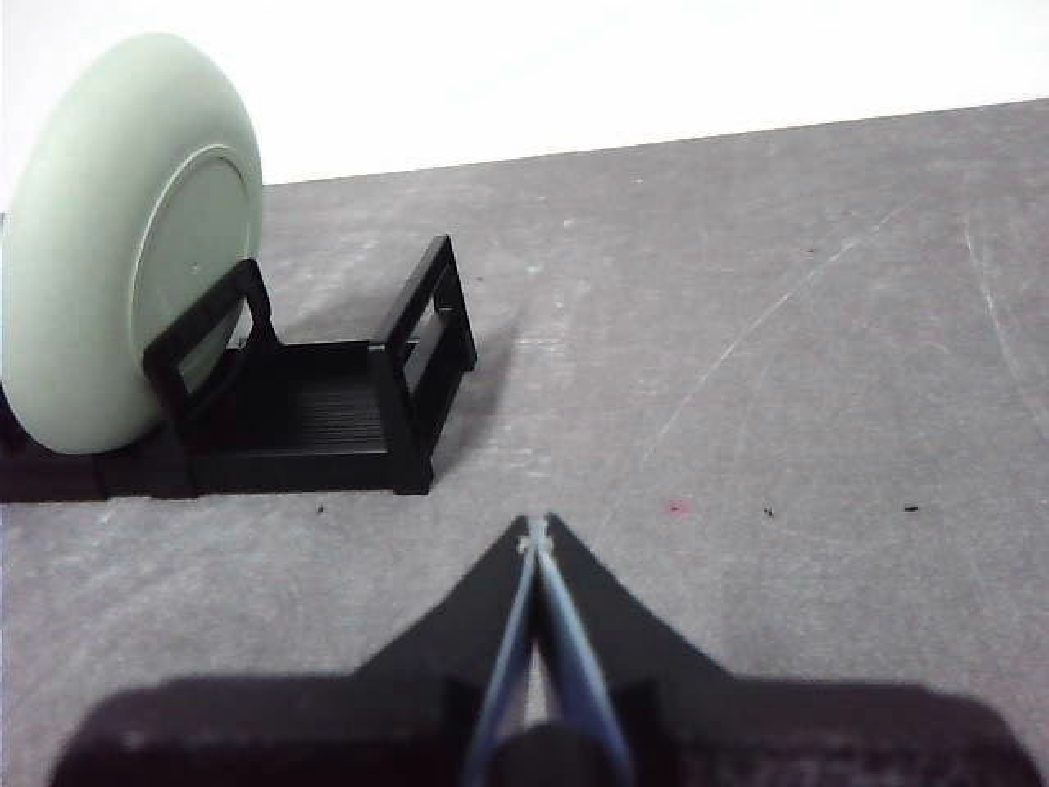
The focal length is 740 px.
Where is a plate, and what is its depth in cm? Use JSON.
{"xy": [136, 204], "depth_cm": 28.9}
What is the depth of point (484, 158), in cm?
78.3
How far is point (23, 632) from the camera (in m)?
0.302
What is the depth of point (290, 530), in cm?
33.4
